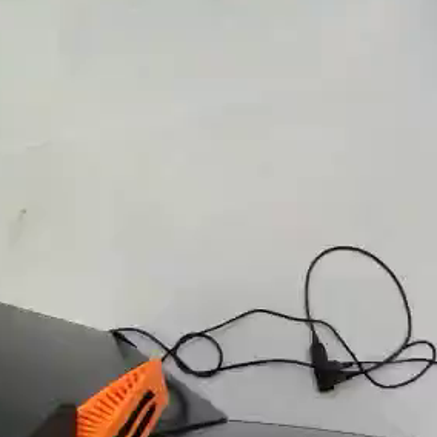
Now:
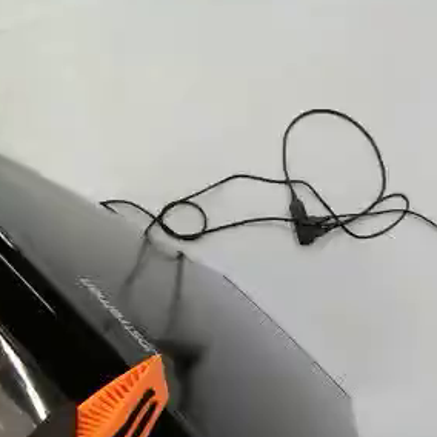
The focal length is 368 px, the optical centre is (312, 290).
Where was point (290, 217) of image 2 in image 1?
[309, 360]
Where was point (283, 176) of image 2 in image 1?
[305, 314]
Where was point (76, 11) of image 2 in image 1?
[113, 135]
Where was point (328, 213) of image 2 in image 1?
[350, 358]
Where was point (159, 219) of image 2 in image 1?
[173, 352]
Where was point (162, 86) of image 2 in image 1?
[189, 214]
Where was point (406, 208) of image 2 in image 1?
[433, 357]
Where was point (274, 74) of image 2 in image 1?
[301, 209]
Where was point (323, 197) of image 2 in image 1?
[346, 341]
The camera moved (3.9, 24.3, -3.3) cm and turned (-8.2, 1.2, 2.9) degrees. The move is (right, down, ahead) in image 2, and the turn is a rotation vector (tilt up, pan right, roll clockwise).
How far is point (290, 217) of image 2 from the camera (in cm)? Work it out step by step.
Same point in image 1: (309, 360)
Lens distortion: small
Without the rotation = (309, 360) rotated by (8.2, -1.2, -2.9) degrees = (304, 307)
Disparity in y = 307 − 217 = 90 px
Pixels from centre = 307 − 290 = 17 px
Depth = (focal length × move down − pixels from centre × move ahead) / disparity = (368 × 24.3 − 17 × (-3.3)) / 90 = (8942.4 − (-56.1)) / 90 = 8998.5 / 90 = 100.0 cm
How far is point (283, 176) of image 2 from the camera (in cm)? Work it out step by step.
Same point in image 1: (305, 314)
Lens distortion: small
Without the rotation = (305, 314) rotated by (8.2, -1.2, -2.9) degrees = (297, 262)
Disparity in y = 262 − 176 = 86 px
Pixels from centre = 262 − 290 = -28 px
Depth = (focal length × move down − pixels from centre × move ahead) / disparity = (368 × 24.3 − (-28) × (-3.3)) / 86 = (8942.4 − 92.4) / 86 = 8850 / 86 = 102.9 cm
